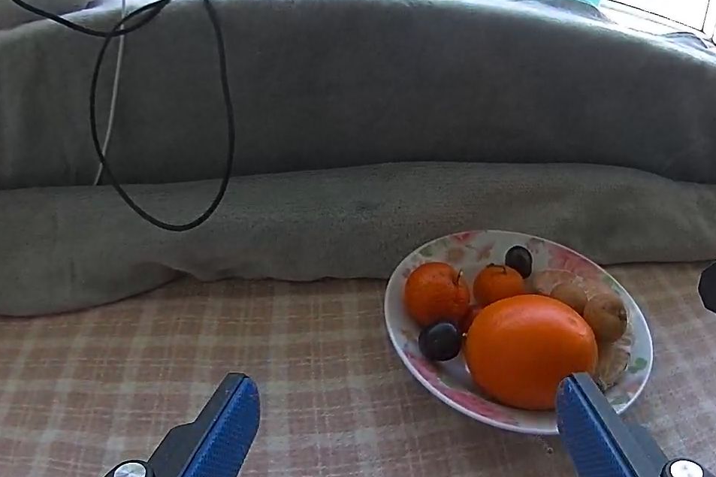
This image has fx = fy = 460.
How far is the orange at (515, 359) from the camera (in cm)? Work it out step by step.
True span ≈ 6.5 cm
Endpoints: (484, 390), (570, 308)
Apparent span = √((570 - 484)² + (390 - 308)²) = 119 px
Depth = focal length · true span / apparent span = 460 · 6.5 / 119 = 25.1 cm
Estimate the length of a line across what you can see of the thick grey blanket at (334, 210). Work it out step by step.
True span ≈ 7.6 cm
Endpoints: (332, 170), (338, 276)
Apparent span = √((338 - 332)² + (276 - 170)²) = 106 px
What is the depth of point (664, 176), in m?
0.413
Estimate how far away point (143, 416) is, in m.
0.228
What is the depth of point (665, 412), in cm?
26.9
